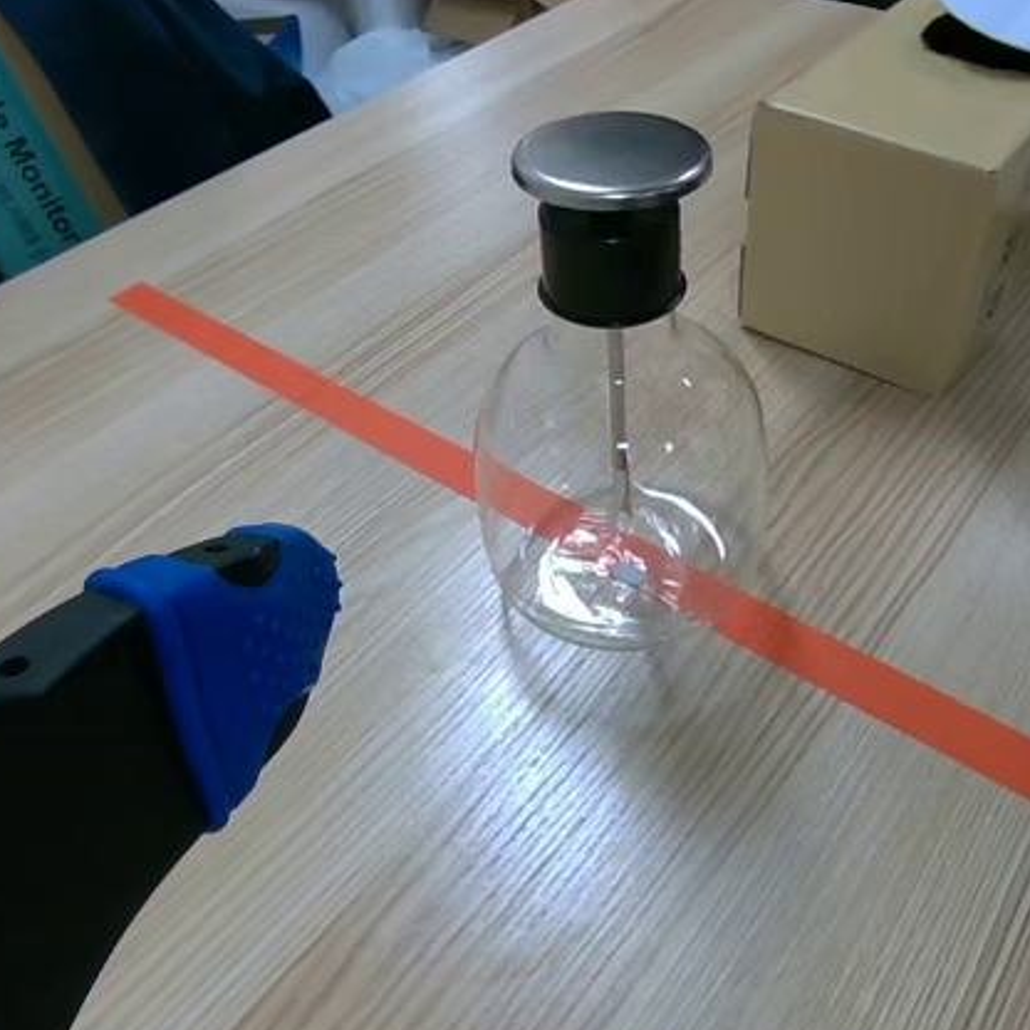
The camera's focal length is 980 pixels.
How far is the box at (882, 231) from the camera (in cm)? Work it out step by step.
Actual span ~ 12.4 cm
Edges: (825, 354), (961, 63)
Span in the image = sqrt((961 - 825)**2 + (354 - 63)**2) = 321 px
Depth = focal length * actual span / span in the image = 980 * 12.4 / 321 = 37.9 cm
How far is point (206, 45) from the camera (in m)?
0.624
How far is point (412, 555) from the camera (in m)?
0.355
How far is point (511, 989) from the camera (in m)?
0.252
